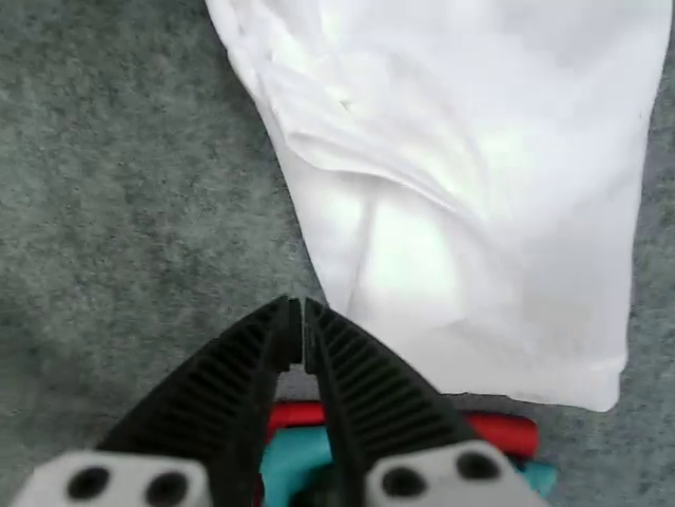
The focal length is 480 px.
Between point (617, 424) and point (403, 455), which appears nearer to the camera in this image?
point (403, 455)

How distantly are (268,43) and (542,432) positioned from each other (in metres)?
0.22

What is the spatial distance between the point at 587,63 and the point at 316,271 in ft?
0.41

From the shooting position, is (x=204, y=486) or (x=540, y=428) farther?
(x=540, y=428)

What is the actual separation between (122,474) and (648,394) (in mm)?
244

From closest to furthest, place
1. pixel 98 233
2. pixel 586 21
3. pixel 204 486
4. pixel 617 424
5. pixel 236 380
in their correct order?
1. pixel 204 486
2. pixel 236 380
3. pixel 586 21
4. pixel 98 233
5. pixel 617 424

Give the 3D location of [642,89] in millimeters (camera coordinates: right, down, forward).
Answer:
(107, -54, 164)

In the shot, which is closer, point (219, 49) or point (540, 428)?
point (219, 49)

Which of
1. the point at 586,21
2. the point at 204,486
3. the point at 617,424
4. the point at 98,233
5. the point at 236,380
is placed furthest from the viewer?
the point at 617,424

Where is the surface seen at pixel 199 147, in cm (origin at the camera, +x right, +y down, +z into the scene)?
(-5.1, -3.8, 18.5)

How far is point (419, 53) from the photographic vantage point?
0.17 m

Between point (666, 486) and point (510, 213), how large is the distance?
0.655 feet

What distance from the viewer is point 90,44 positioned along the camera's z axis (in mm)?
170

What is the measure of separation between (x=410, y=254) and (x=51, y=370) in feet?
0.63

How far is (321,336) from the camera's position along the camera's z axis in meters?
0.12

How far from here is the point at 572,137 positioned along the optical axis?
17.4 cm

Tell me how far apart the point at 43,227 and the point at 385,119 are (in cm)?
15.1

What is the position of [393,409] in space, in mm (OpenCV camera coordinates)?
(12, 31, 91)

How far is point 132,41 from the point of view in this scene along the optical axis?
168 millimetres

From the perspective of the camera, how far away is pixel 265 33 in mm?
165

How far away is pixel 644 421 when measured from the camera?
238mm

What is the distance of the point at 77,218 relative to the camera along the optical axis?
20.4cm

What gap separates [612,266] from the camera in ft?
0.65
